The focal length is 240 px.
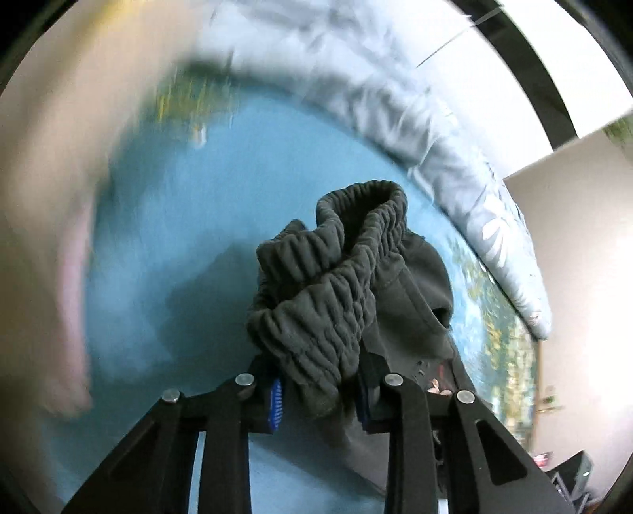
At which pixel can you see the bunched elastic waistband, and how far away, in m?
(328, 293), 0.081 m

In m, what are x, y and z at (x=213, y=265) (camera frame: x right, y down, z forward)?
(-0.089, -0.004, 0.200)

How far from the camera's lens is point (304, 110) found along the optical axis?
34.5 cm

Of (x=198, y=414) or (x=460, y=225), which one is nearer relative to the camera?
(x=198, y=414)

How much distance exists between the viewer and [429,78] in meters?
0.954

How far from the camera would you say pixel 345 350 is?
8.6 cm

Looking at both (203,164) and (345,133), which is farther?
(345,133)

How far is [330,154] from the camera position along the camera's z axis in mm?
335

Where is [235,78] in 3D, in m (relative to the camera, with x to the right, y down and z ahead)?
(-0.125, -0.302, 0.279)

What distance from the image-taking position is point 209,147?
23.2 centimetres

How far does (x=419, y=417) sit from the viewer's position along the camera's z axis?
0.185ft

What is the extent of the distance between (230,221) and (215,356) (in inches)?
4.93

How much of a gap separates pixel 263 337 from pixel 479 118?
67.68 inches

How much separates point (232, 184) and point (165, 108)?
0.153 m

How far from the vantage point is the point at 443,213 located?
0.481 m

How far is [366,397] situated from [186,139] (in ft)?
0.953

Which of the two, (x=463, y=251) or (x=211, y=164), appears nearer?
(x=211, y=164)

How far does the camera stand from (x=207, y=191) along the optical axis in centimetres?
21.6
